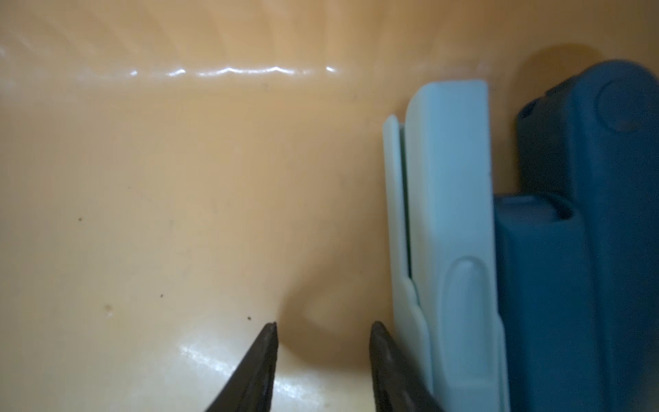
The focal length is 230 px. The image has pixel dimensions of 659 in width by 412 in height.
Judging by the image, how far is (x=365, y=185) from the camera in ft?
0.332

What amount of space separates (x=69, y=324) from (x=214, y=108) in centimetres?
11.5

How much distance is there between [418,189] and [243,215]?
0.073 meters

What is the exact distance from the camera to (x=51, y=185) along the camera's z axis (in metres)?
0.107

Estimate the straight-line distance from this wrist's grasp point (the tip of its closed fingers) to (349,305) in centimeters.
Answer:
1.5

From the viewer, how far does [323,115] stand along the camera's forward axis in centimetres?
10.2

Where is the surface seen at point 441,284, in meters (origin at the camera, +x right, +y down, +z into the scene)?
(0.034, 0.021, 0.067)

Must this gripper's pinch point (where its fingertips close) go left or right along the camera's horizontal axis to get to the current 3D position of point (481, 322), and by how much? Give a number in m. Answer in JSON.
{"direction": "right", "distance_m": 0.044}

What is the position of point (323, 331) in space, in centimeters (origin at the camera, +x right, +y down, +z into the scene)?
(0.0, 5.2, 10.1)

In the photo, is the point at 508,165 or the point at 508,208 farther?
the point at 508,165

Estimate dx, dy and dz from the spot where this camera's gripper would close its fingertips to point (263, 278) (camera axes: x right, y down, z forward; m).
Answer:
(-0.028, -0.020, 0.007)

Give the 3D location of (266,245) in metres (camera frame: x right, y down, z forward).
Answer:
(-0.026, 0.017, 0.103)

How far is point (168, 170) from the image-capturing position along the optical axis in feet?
0.344

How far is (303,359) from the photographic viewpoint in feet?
0.332

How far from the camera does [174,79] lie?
0.341ft

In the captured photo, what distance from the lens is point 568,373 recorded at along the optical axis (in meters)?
0.066

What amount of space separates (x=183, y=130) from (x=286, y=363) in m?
0.107

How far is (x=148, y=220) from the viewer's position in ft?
0.345

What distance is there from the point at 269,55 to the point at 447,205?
8.8cm

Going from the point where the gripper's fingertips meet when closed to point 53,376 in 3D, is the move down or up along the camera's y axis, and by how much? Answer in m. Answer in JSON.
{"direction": "down", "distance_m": 0.024}

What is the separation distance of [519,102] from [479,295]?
0.083m

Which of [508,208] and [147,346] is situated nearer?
[508,208]

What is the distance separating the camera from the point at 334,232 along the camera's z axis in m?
0.101

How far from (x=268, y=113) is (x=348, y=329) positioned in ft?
0.314

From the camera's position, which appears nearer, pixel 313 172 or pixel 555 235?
pixel 555 235
